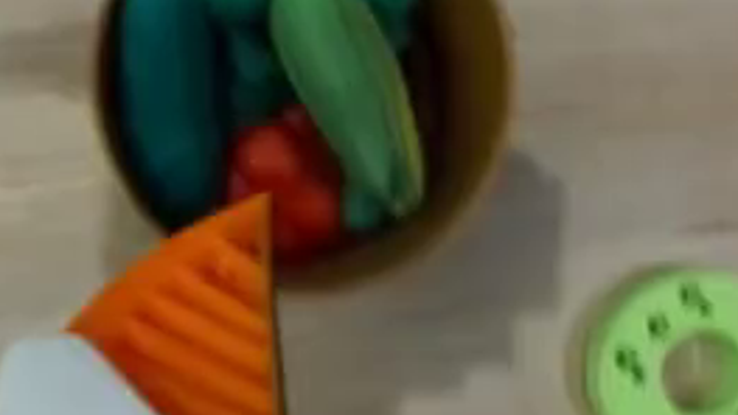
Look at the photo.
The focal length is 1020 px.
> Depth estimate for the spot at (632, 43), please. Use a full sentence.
The scene depth at the spot at (632, 43) is 49.0 cm.
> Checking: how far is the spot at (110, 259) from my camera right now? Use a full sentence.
The camera is separated from the spot at (110, 259) by 42.5 cm.
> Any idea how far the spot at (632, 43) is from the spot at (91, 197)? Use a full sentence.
The distance from the spot at (632, 43) to the spot at (91, 197) is 25.7 cm.
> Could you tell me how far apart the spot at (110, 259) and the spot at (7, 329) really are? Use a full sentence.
distance from the spot at (110, 259) to the spot at (7, 329) is roughly 5.2 cm
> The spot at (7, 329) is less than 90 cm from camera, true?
Yes.
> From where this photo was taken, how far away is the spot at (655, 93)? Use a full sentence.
Along the camera's viewing axis, the spot at (655, 93) is 48.8 cm out.
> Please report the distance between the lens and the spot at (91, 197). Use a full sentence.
The camera is separated from the spot at (91, 197) by 42.8 cm.
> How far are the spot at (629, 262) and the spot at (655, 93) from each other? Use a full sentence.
The distance of the spot at (629, 262) from the spot at (655, 93) is about 8.0 cm.
